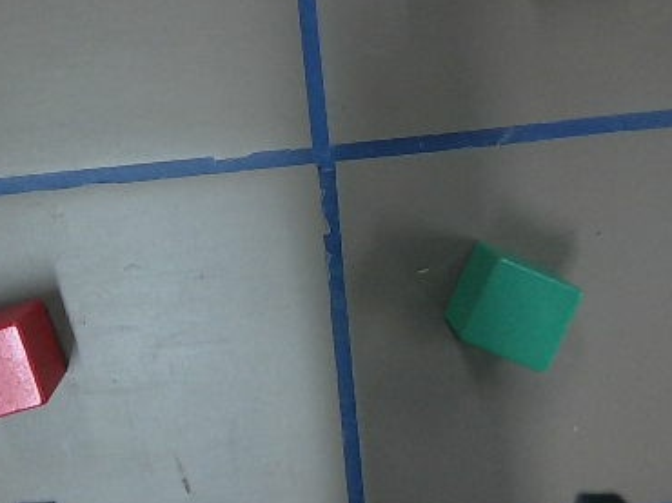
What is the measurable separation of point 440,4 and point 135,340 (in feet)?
0.860

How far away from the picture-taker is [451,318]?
491 millimetres

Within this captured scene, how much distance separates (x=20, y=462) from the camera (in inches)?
20.01

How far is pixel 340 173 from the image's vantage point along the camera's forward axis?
1.589 feet

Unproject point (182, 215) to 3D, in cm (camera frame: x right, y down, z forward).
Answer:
(-8.9, -2.1, 48.3)

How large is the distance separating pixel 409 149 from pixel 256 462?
210mm

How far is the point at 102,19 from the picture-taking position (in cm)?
45.5

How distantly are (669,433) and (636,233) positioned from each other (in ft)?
0.412

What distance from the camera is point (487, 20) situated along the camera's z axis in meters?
0.472

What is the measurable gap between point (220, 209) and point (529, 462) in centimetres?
24.2

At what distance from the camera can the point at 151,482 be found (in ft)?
1.695

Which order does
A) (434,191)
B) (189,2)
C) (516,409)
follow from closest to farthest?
1. (189,2)
2. (434,191)
3. (516,409)

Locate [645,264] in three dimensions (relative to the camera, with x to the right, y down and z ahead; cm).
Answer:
(17.8, 0.7, 50.9)

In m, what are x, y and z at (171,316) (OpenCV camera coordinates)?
(-0.098, 0.039, 0.495)

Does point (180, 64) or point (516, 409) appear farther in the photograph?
point (516, 409)

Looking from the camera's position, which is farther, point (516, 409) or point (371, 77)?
point (516, 409)

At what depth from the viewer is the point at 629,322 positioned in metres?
0.516

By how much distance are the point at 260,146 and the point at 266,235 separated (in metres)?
0.052

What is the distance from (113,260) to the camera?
48.5 centimetres

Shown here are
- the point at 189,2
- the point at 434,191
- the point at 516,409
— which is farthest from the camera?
the point at 516,409

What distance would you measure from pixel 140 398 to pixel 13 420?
0.080m

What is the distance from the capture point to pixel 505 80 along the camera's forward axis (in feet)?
1.576
